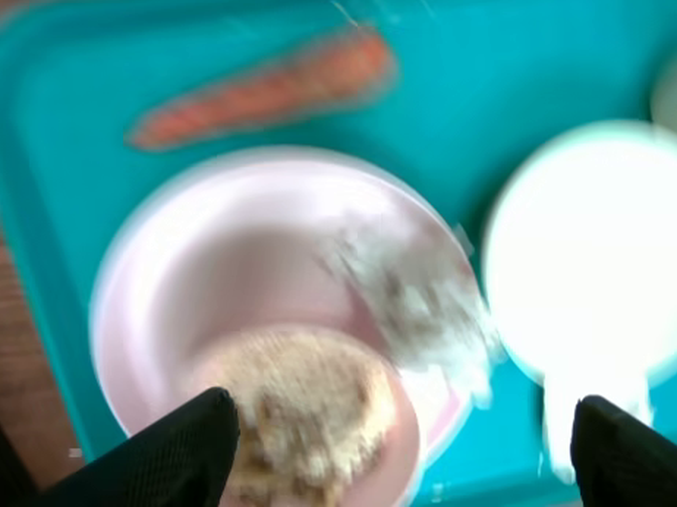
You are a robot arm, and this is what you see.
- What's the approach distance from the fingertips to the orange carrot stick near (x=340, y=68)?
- roughly 0.142 metres
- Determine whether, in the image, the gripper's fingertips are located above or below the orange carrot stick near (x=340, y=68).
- below
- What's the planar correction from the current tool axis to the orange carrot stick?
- 0.027 metres to the left and 0.051 metres up
